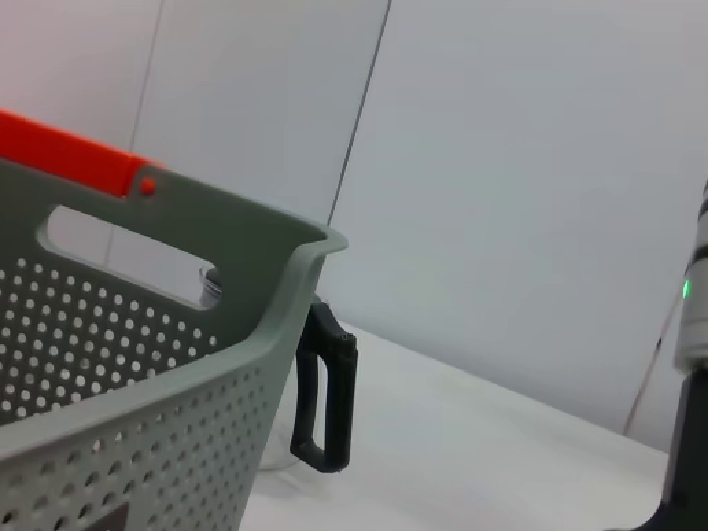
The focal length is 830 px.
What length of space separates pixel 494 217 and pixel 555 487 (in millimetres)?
340

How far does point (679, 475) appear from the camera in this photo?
352 millimetres

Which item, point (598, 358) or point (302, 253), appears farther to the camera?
point (598, 358)

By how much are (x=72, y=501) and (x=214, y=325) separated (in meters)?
0.196

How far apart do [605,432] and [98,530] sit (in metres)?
0.713

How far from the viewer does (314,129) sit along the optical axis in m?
0.922

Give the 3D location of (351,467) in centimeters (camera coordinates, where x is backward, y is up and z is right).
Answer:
(-61.6, -15.0, -0.2)

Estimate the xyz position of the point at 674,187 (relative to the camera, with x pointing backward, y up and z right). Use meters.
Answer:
(-0.862, 0.080, 0.329)

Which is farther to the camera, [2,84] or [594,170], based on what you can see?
[594,170]

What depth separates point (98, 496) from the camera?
246 millimetres

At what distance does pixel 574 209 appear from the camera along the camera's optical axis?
2.953 feet

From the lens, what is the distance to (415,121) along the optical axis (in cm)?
95.0

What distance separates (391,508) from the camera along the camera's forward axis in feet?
1.869

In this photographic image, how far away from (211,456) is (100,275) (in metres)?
0.168

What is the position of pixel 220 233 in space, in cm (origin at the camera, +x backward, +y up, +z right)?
(-42.3, 1.6, -6.7)

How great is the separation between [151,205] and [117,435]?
21.0cm

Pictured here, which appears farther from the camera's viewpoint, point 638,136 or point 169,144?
point 638,136

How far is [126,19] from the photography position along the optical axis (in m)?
0.617

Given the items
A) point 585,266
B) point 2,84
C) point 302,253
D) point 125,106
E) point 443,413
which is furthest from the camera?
point 585,266

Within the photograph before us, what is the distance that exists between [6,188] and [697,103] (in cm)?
67.2

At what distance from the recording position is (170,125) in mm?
708

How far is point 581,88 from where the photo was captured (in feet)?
2.904

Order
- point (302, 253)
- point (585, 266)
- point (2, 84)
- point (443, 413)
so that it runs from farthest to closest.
1. point (585, 266)
2. point (443, 413)
3. point (2, 84)
4. point (302, 253)
